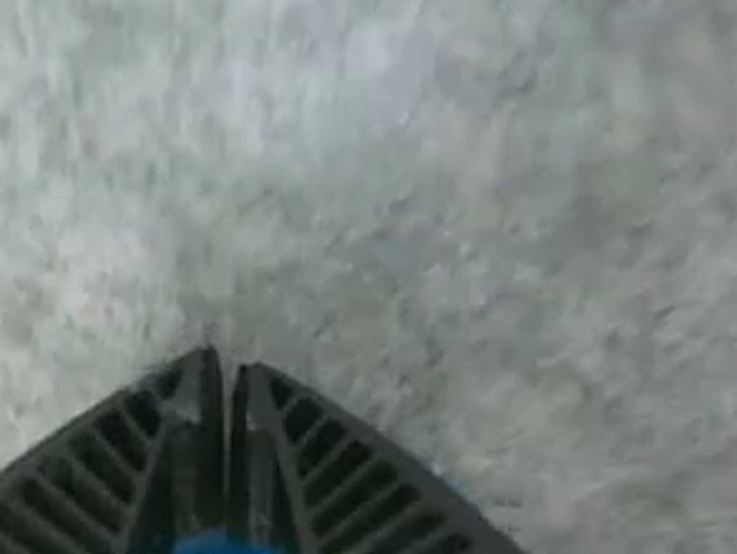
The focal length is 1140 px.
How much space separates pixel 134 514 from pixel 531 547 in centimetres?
5.4

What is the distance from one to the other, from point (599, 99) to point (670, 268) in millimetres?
21

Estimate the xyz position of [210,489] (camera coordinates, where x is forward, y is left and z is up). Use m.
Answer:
(0.115, 0.016, -0.021)

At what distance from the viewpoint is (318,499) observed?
108 mm

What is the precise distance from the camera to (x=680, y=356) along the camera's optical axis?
137mm

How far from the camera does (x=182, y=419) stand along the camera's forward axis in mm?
110

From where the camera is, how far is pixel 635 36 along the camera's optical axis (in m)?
0.137

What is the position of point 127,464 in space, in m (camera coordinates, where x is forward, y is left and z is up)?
(0.105, 0.022, -0.017)

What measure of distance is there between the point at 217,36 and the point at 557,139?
42 millimetres

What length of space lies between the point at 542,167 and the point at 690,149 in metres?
0.018

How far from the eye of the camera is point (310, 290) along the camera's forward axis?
0.132 meters

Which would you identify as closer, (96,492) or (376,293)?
(96,492)

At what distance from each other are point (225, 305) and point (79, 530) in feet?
0.125

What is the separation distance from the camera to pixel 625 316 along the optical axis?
0.137 m

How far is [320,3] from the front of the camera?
132 mm

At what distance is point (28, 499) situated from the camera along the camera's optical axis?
0.327 feet

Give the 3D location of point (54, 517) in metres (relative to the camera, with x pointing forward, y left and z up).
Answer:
(0.099, 0.027, -0.021)

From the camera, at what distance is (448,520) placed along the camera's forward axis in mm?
102

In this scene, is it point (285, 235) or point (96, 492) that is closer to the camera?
point (96, 492)

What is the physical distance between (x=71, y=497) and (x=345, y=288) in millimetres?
43

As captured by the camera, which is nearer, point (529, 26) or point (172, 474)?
point (172, 474)
